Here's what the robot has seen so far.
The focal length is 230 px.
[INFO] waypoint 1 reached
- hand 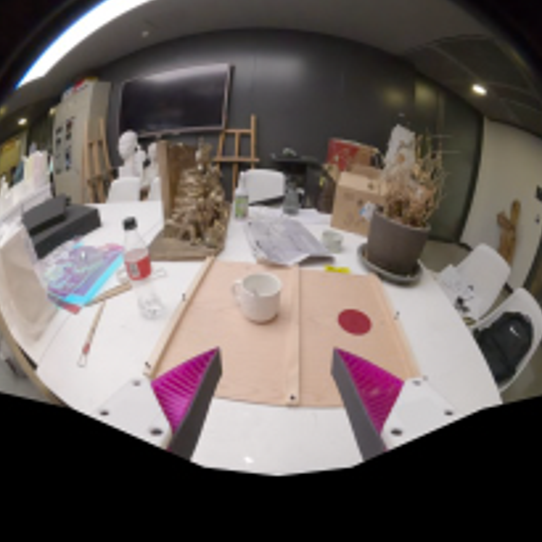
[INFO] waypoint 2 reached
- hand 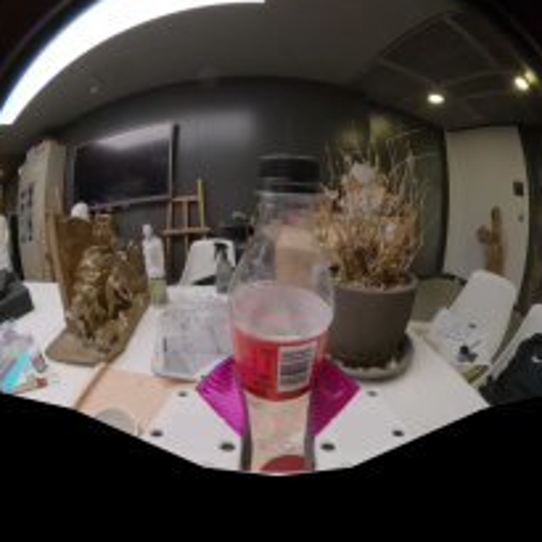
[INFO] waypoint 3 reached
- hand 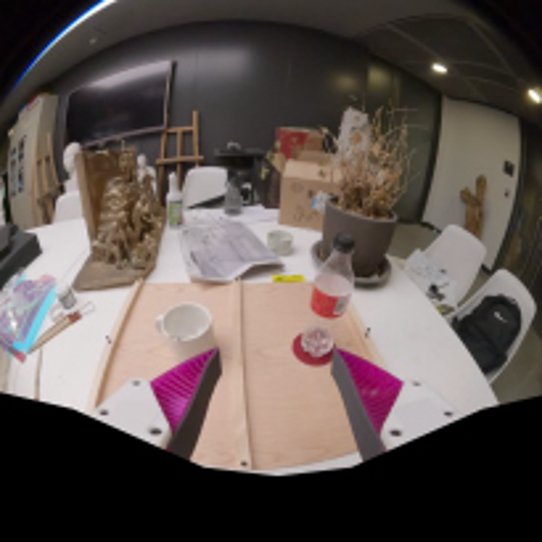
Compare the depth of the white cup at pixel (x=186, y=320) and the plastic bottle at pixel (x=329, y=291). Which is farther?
The white cup, I'd say.

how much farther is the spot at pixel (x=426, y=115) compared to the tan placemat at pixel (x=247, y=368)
I'd say 198.5 centimeters.

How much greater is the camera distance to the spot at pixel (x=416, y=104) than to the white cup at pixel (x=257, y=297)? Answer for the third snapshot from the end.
Just about 144.8 centimeters.

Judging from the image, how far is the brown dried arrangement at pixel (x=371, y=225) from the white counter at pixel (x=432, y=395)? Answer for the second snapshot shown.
It's about 40.0 centimeters.

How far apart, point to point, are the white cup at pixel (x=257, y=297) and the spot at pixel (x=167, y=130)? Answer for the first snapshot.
It comes to 259.4 centimeters.

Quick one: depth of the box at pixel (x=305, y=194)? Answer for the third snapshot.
It's about 87.1 centimeters away.

